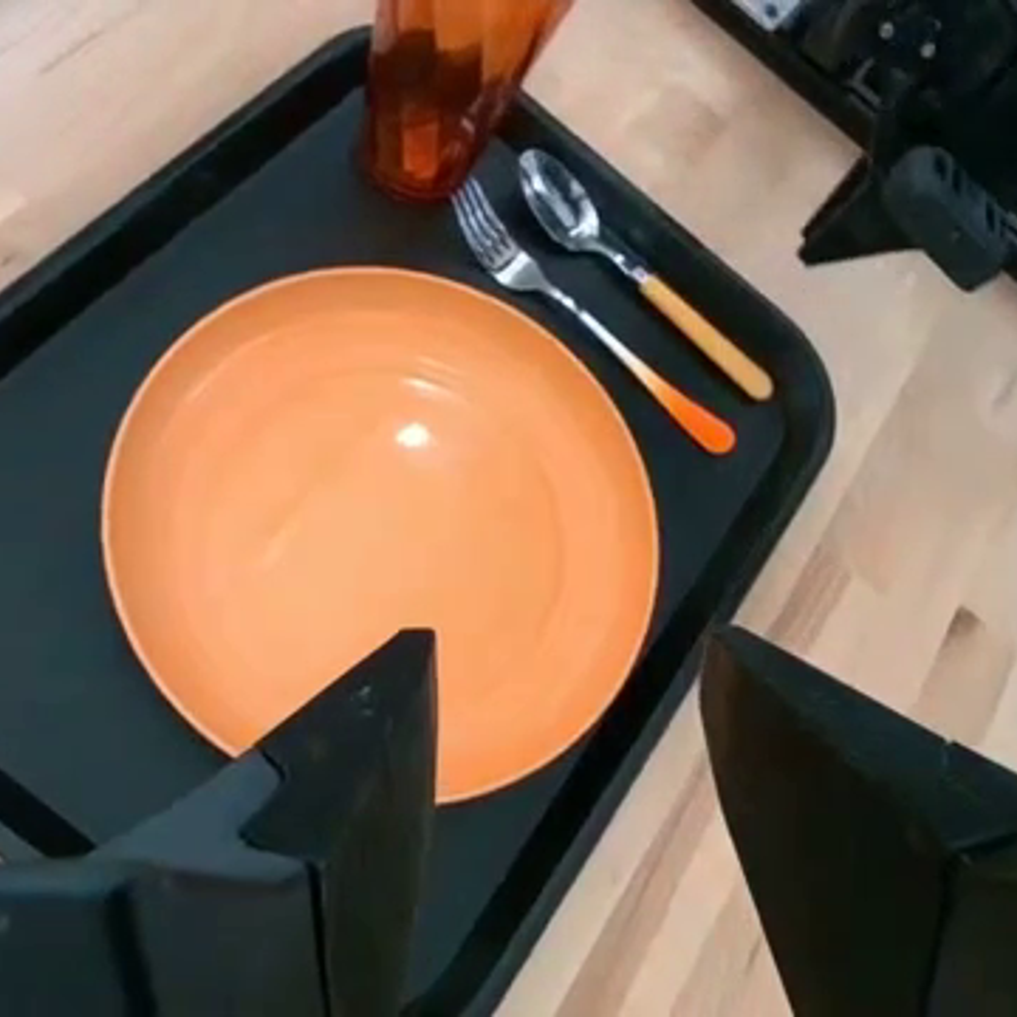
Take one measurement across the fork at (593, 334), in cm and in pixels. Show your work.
Real size ~ 20.2 cm
Edge pixels: (452, 197), (718, 454)
Apparent size = sqrt((718 - 452)**2 + (454 - 197)**2) = 370 px
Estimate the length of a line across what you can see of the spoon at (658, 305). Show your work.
Real size ~ 18.2 cm
Edge pixels: (521, 164), (745, 395)
Apparent size = sqrt((745 - 521)**2 + (395 - 164)**2) = 322 px
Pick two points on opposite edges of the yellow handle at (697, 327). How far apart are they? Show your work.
Real size ~ 9.6 cm
Edge pixels: (646, 280), (770, 395)
Apparent size = sqrt((770 - 646)**2 + (395 - 280)**2) = 169 px
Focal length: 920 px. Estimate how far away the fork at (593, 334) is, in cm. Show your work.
Depth = focal length * real size / apparent size = 920 * 20.2 / 370 = 50.2 cm
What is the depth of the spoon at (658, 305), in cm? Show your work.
Depth = focal length * real size / apparent size = 920 * 18.2 / 322 = 52.0 cm
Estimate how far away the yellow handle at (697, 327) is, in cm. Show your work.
Depth = focal length * real size / apparent size = 920 * 9.6 / 169 = 52.3 cm
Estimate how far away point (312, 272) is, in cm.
42.4
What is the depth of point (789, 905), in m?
0.08
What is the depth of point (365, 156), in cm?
48.5
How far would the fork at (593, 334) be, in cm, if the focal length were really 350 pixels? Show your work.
Depth = focal length * real size / apparent size = 350 * 20.2 / 370 = 19.1 cm
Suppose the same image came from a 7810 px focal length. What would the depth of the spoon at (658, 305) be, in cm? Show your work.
Depth = focal length * real size / apparent size = 7810 * 18.2 / 322 = 441.4 cm
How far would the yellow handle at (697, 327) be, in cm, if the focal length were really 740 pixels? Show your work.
Depth = focal length * real size / apparent size = 740 * 9.6 / 169 = 42.0 cm
